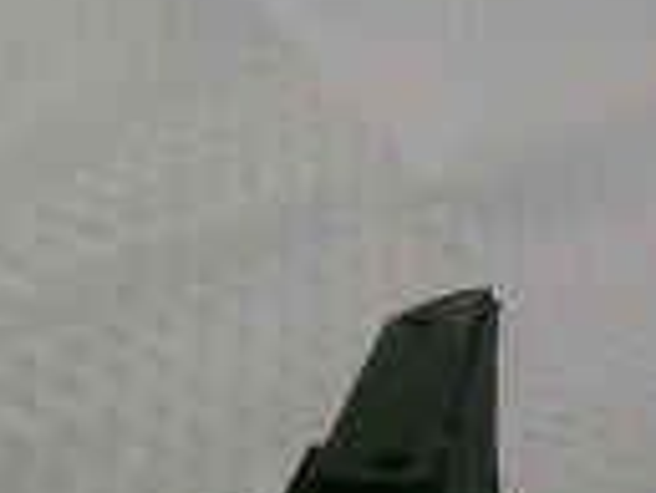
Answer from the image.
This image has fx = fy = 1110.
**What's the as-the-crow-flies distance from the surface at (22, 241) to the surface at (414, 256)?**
69 millimetres

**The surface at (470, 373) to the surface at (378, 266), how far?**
113 millimetres

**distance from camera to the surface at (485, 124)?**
235 millimetres

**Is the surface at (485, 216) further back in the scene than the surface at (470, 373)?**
yep

